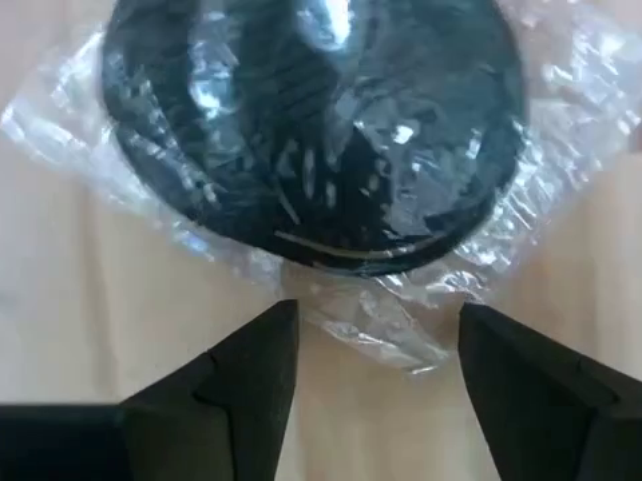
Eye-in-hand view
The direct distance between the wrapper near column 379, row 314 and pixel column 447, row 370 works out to 24 mm.
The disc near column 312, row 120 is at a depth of 93 mm.
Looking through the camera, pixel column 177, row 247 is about 104 mm away.
